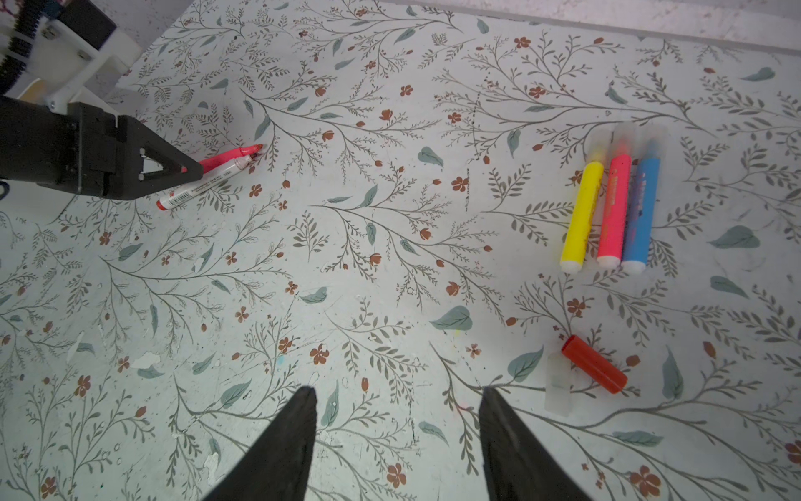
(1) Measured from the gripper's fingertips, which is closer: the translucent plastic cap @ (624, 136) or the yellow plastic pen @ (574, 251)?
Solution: yellow plastic pen
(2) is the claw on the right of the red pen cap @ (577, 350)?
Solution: No
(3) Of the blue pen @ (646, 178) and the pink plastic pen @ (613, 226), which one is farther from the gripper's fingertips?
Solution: blue pen
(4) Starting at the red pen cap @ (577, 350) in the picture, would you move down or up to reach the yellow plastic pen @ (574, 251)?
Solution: up
